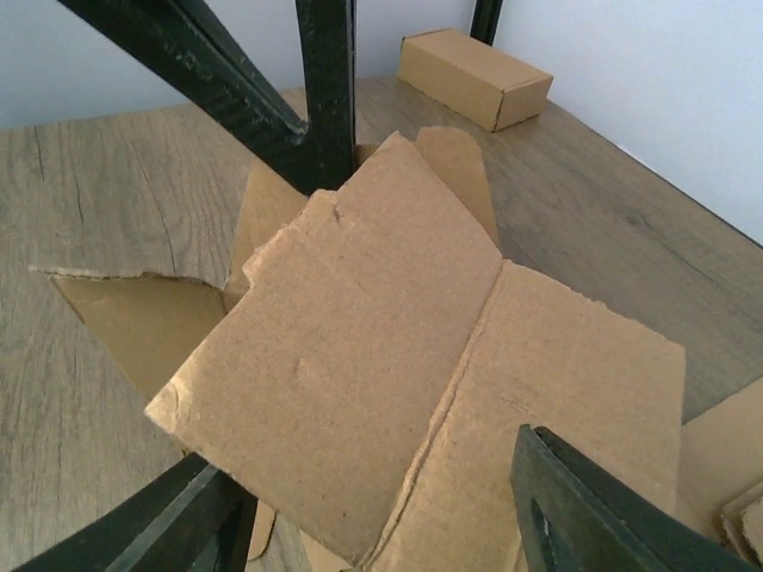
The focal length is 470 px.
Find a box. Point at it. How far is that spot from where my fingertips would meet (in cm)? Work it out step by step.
Where the fingertips would meet: at (386, 453), depth ≈ 9.5 cm
Box: at (465, 74), depth ≈ 56.2 cm
Ahead = object depth - fingertip depth = 56.2 - 9.5 = 46.7 cm
Right of the fingertips ≈ 10.3 cm
Down from the fingertips ≈ -29.1 cm
Distance = √(ahead² + right² + down²) = √(46.7² + 10.3² + (-29.1)²) = 56.0 cm
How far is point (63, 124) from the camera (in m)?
0.519
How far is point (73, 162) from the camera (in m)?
0.473
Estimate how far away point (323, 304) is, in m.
0.092
